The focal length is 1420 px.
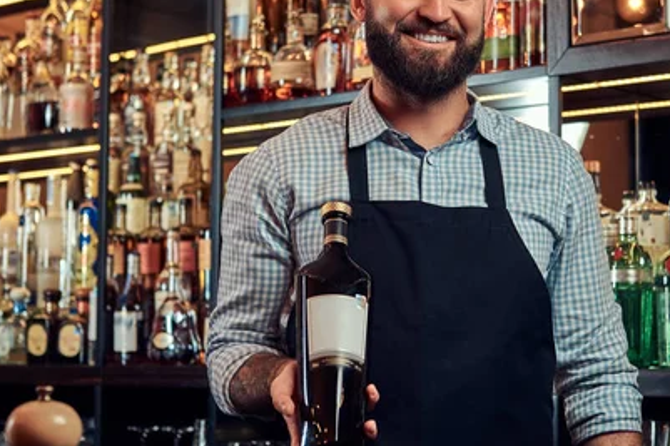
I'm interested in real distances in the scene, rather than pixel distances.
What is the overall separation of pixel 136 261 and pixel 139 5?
67cm

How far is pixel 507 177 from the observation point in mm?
2183

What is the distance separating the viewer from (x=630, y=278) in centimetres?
268

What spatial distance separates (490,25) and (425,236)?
0.98m

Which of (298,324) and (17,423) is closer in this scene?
(17,423)

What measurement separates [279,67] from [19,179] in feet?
3.77

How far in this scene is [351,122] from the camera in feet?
7.26

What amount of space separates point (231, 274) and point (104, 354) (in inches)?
55.8

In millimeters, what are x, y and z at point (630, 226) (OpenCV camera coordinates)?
(572, 7, 2725)

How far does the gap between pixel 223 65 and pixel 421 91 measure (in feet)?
4.21

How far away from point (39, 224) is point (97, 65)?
1.60 ft

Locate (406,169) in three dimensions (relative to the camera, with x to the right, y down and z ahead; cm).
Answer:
(11, -8, 217)

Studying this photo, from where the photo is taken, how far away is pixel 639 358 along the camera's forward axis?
2.61m

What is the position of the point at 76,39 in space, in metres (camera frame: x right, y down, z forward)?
(-0.69, -0.49, 3.78)

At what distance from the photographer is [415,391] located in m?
1.95

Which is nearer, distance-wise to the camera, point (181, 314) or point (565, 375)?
point (565, 375)

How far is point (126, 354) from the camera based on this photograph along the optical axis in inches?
136

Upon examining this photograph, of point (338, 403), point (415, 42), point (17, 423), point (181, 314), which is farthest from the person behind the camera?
point (181, 314)

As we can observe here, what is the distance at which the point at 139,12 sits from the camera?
12.1 feet

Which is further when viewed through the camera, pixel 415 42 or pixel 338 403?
pixel 415 42

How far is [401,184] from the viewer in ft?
7.07

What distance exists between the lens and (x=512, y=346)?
201 cm

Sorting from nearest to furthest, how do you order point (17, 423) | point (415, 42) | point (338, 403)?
point (17, 423) → point (338, 403) → point (415, 42)
